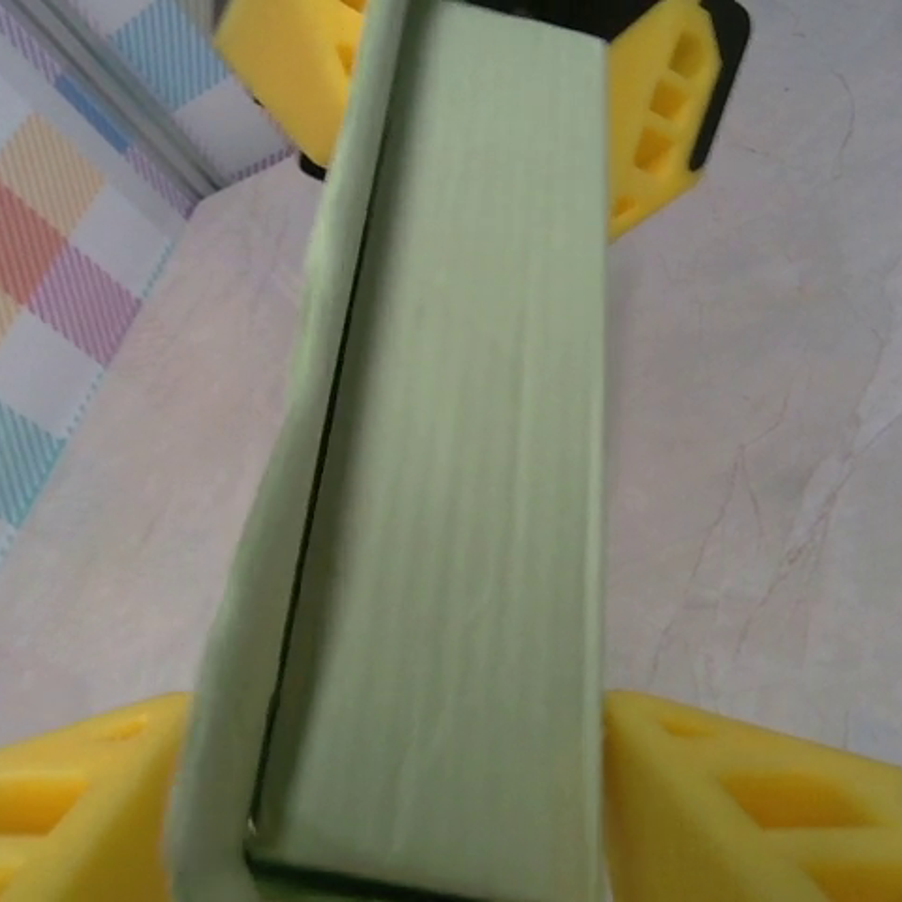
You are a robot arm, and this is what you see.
Q1. In your own frame, how far and which ways do you need to move to touch the green sheet @ (414, 596), in cm? Leave out the unit. Use signs: + is right and up and forward.
A1. 0.1, 2.5, -0.6

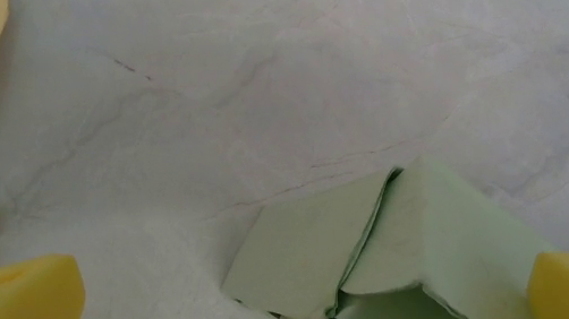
Q2. In your own frame, how far and which ways do you need to move to touch the pale green paper box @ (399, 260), in cm? Leave out the unit. Count right and up and forward as positive.
A2. 1.9, 0.7, -0.2

